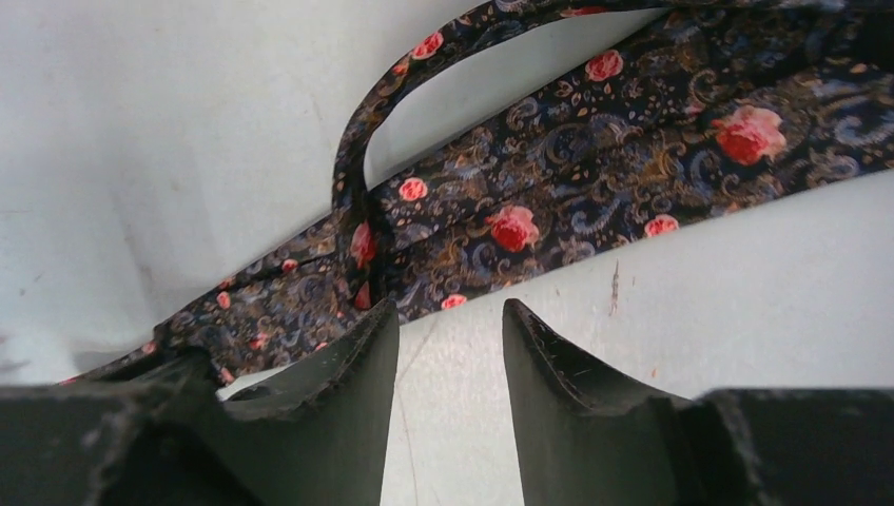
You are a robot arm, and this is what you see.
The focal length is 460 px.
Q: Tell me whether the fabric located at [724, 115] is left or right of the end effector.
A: right
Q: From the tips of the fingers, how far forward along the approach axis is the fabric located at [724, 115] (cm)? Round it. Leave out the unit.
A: 5
